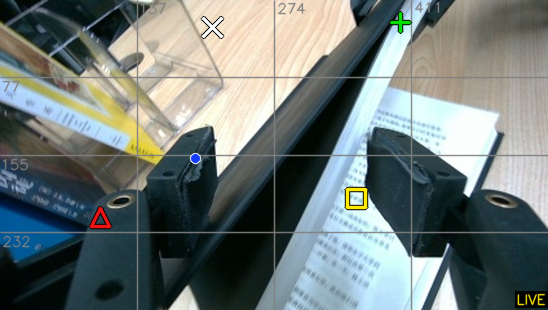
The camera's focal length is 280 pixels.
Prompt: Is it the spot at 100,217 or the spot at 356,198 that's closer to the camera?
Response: the spot at 100,217

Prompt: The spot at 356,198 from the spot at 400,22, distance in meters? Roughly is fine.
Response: roughly 0.10 m

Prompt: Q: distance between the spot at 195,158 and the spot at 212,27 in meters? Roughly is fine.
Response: roughly 0.39 m

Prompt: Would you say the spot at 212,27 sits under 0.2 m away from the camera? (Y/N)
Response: N

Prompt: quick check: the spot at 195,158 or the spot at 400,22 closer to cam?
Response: the spot at 195,158

